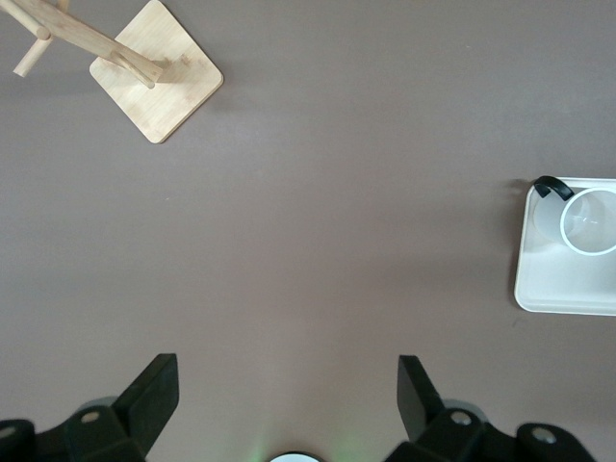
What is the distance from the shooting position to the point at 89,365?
706 millimetres

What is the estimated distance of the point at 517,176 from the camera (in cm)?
58.9

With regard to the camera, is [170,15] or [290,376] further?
[290,376]

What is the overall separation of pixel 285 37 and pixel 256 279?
15.60 inches

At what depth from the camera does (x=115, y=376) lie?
706 millimetres

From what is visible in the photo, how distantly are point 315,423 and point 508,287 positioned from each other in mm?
424

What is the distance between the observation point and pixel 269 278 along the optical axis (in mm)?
649

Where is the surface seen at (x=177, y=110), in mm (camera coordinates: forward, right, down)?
(601, -216, -202)

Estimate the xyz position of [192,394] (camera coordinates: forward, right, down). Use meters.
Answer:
(0.701, -0.225, 0.301)

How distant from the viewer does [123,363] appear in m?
0.700

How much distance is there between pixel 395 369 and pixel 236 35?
0.619 m

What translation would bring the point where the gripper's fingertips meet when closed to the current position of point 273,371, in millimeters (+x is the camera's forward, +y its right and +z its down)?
(516, -58, 186)

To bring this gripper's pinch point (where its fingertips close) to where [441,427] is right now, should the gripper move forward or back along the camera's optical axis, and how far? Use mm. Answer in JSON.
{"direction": "back", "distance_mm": 62}

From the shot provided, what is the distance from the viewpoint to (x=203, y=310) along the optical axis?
2.193 ft

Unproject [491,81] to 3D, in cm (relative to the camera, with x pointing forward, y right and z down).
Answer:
(56.6, 27.6, -23.5)

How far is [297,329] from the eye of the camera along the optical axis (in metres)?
0.662

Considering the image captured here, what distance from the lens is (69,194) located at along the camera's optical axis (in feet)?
2.124

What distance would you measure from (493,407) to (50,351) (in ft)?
2.723

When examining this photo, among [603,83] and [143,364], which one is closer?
[603,83]

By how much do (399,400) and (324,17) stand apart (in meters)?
0.580

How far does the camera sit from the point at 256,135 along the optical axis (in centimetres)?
60.7

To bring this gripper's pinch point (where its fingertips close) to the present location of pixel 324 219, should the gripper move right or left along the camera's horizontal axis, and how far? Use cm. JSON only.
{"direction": "right", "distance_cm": 3.3}

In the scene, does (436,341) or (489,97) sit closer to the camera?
(489,97)

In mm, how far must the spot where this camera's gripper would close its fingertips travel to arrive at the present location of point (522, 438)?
95

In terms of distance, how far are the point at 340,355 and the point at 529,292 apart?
339 millimetres
